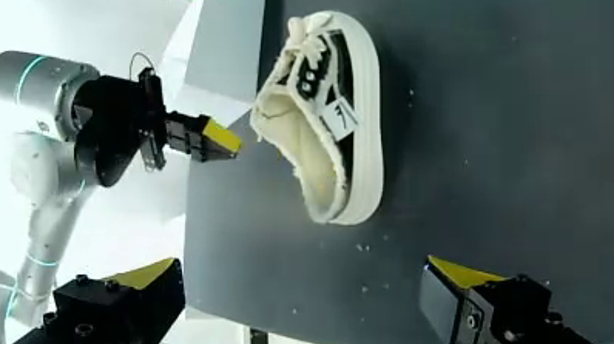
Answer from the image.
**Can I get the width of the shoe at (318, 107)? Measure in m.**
0.134

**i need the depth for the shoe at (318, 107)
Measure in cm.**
30.5

